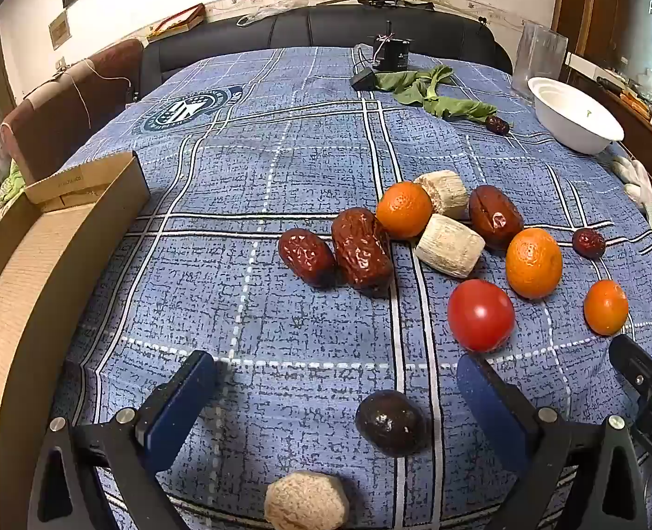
- Please tell me the depth of the dark fruit at (391,421) as seen from the camera. Give it in inches. Number only.
= 3.1
- I need to know which of the spot at pixel (285,489) and the red tomato at (480,314) is farther from the camera.
= red tomato at (480,314)
- 7 inches — is the spot at pixel (457,232) closer than that to the camera?
= yes
- How much distance lies between the spot at pixel (450,292) and the dark fruit at (391,421), point to point in inches? Number only.
= 2.9
- depth from camera for the spot at pixel (380,339)
Give it in inches. Number only.
= 4.6
- Estimate depth: the spot at pixel (303,34). Give it in inches. Number only.
= 35.8
- Tell me if the spot at pixel (450,292) is farther away than the spot at pixel (177,87).
= no
- Where along the depth axis is the spot at pixel (296,363), counting from the camera in inches? Number only.
= 4.4
